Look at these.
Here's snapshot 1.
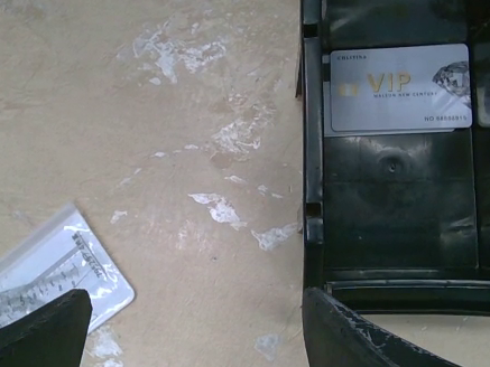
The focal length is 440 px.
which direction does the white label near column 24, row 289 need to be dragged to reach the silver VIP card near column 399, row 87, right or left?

Right.

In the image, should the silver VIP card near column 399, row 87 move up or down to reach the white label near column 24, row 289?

Down.

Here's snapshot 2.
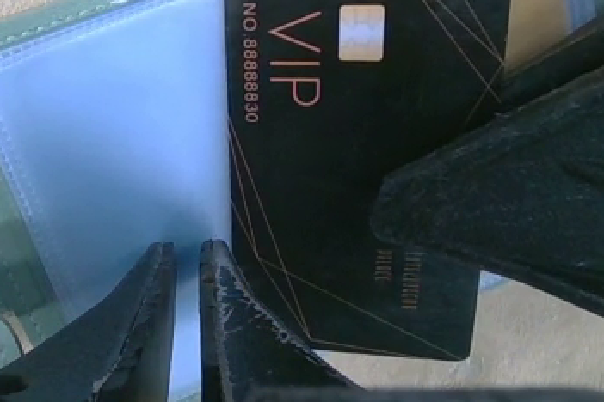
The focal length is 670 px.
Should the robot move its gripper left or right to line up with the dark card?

Right.

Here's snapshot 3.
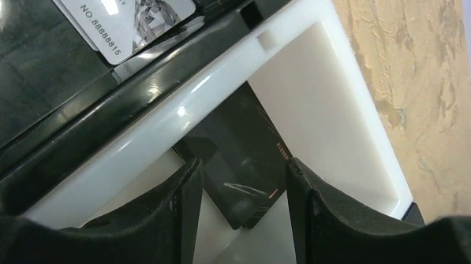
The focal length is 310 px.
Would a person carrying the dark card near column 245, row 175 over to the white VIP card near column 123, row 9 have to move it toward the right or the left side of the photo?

Left.

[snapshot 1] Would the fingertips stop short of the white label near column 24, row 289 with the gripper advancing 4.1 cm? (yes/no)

Yes.

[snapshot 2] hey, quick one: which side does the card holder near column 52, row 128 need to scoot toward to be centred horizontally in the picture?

Right.

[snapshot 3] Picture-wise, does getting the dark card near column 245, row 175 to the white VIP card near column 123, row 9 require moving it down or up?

Up.

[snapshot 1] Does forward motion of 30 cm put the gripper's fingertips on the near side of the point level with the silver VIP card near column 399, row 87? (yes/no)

No.

